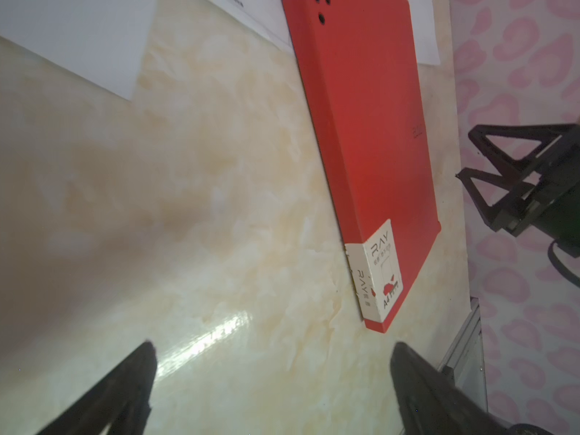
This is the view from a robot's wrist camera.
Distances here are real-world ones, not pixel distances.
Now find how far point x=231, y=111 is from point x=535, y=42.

It's about 0.568 metres.

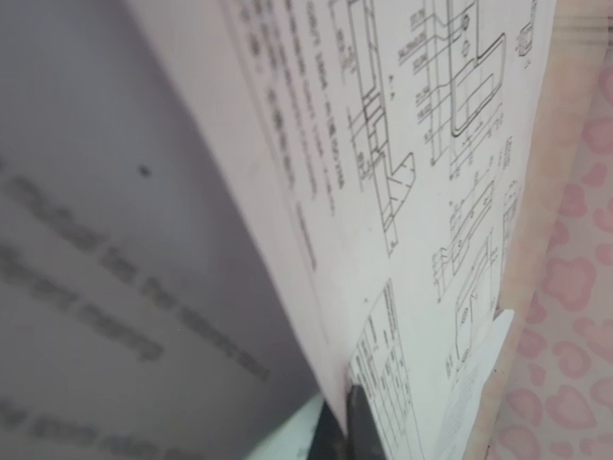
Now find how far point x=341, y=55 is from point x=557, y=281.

It's about 0.684 metres.

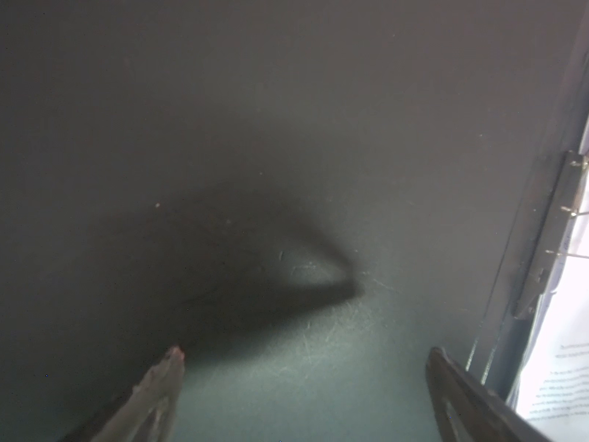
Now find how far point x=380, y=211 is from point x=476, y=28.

It's about 0.087 metres.

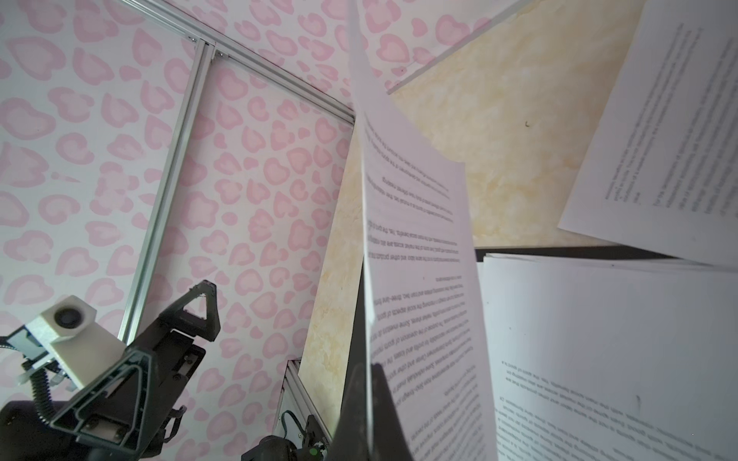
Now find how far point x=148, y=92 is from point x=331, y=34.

It's about 0.424 metres.

